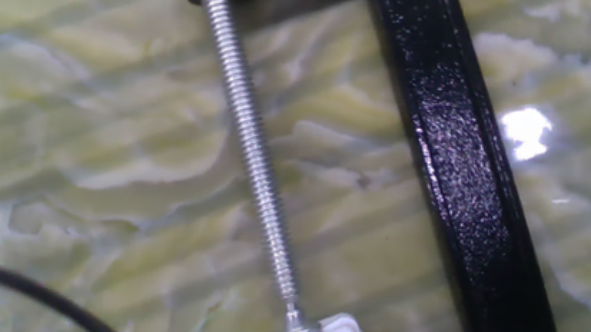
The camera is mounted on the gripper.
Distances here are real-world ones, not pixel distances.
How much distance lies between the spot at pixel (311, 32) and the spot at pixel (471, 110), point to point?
around 0.093 metres

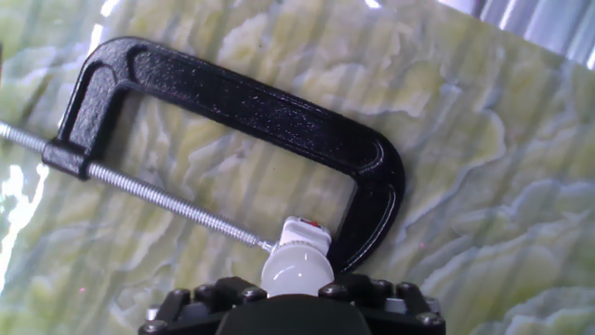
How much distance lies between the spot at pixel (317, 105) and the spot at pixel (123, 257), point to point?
around 0.225 metres

